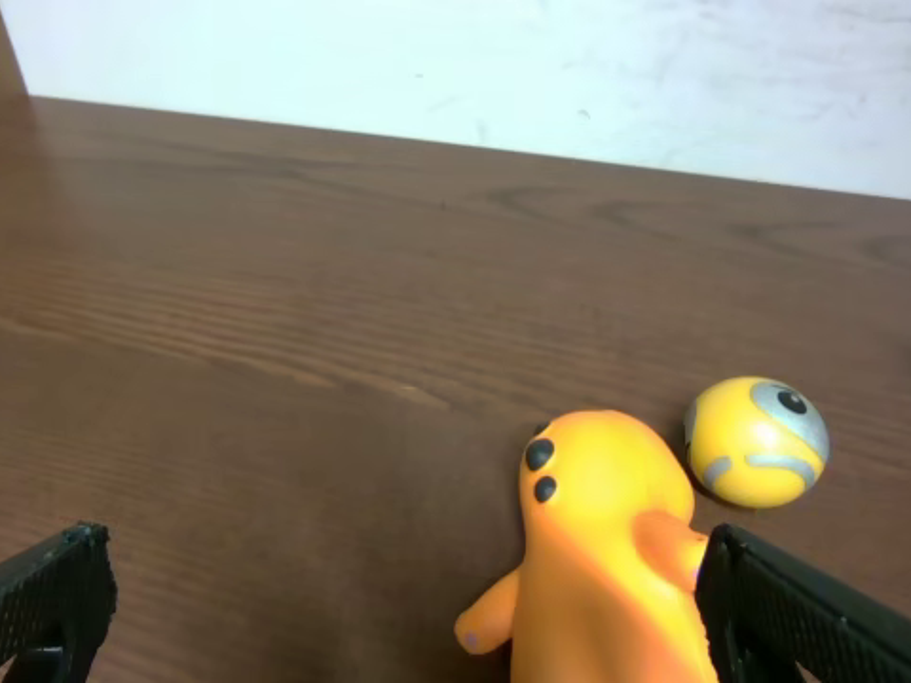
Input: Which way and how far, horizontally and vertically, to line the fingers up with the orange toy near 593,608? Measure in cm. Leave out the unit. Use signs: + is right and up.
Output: (+6.1, -8.3)
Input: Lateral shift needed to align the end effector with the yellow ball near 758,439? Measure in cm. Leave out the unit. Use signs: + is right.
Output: +14.9
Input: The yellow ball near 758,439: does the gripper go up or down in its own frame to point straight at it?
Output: down
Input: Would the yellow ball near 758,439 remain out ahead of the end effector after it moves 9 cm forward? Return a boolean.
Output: True
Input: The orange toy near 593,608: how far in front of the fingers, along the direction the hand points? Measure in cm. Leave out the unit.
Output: 6.2
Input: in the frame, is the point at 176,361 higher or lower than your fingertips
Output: Higher
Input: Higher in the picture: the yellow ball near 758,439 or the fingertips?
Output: The yellow ball near 758,439
